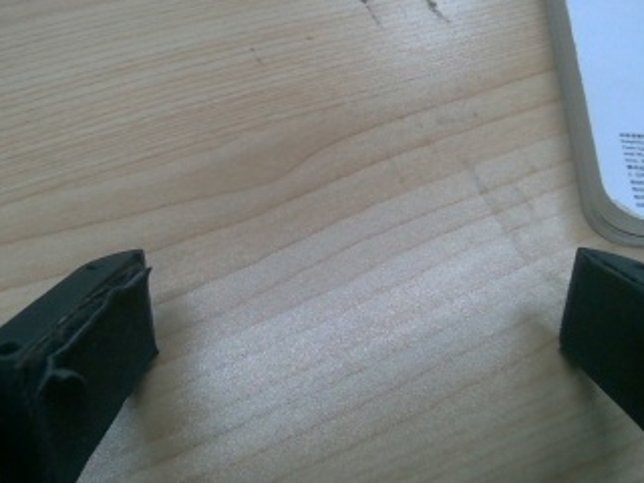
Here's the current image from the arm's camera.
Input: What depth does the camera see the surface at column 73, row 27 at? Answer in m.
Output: It's roughly 0.145 m from the lens.
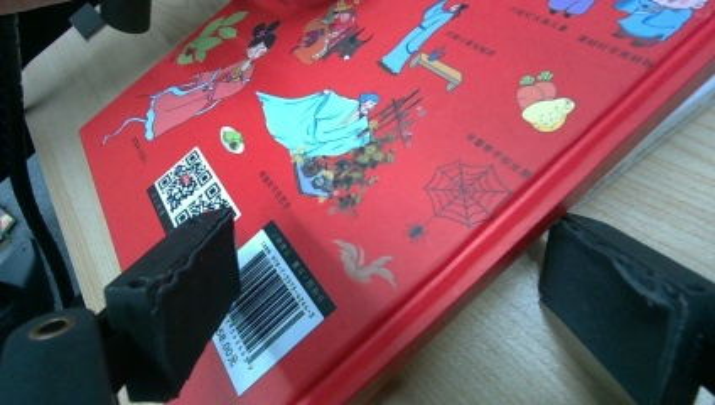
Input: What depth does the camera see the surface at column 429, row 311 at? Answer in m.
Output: It's roughly 0.074 m from the lens.
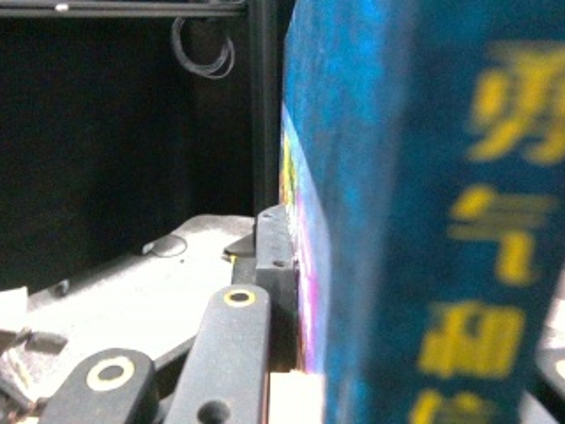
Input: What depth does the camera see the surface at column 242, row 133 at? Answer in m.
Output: It's roughly 1.651 m from the lens.
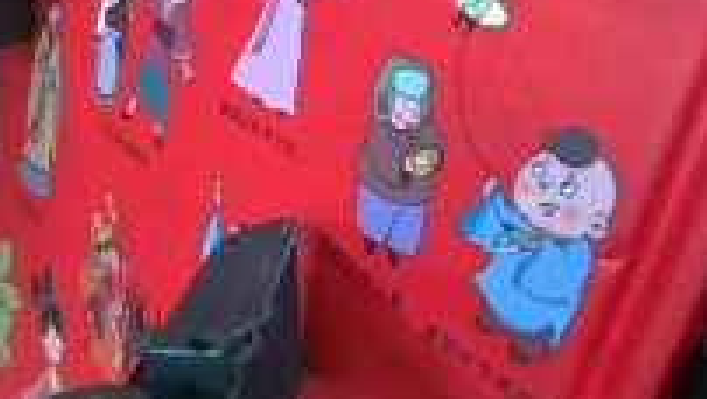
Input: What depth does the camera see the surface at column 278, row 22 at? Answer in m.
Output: It's roughly 0.099 m from the lens.
